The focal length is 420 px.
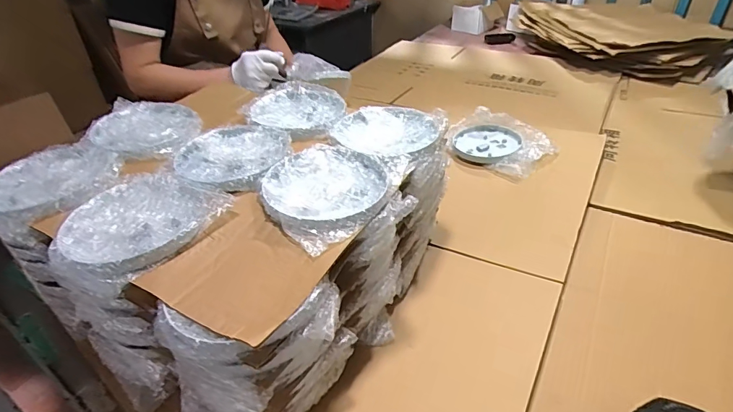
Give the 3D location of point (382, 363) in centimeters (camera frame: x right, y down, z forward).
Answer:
(1.9, 18.9, 50.5)

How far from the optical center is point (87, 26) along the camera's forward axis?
71.15 inches

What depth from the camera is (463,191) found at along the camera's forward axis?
29.62 inches

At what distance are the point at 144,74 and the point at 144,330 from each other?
609 millimetres

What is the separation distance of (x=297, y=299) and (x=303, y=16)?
1.554 metres

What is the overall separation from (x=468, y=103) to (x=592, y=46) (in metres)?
0.403

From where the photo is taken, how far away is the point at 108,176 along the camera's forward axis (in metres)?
0.482

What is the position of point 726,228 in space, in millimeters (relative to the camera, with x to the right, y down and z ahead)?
(576, 36, 675)

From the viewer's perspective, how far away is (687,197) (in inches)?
28.91

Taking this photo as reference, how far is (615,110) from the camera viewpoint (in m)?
1.011

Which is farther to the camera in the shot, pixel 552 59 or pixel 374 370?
pixel 552 59

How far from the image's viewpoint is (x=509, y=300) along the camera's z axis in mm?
562

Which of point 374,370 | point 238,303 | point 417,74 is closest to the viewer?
point 238,303

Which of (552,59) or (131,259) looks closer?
(131,259)

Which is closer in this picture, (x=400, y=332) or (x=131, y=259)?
(x=131, y=259)

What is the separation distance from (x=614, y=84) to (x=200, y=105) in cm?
102.8

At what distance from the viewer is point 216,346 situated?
0.325 meters

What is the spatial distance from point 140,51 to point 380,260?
68.6 cm

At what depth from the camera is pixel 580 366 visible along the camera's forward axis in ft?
1.670

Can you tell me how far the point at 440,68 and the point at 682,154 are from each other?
2.174ft

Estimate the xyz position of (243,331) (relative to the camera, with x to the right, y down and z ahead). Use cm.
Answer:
(-9.8, 9.9, 33.4)

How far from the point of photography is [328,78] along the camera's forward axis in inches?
36.61

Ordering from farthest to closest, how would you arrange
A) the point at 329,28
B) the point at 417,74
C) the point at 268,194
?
the point at 329,28 > the point at 417,74 > the point at 268,194
